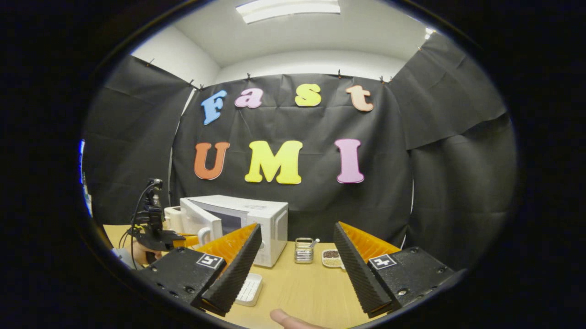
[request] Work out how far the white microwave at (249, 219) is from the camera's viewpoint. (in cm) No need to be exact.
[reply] 43
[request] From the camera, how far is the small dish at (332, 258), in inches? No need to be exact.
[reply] 20
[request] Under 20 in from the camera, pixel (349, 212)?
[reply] No
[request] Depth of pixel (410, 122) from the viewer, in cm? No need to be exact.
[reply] 72
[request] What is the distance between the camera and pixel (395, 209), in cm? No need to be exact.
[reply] 73
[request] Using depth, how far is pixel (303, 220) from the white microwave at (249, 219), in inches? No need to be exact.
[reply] 18
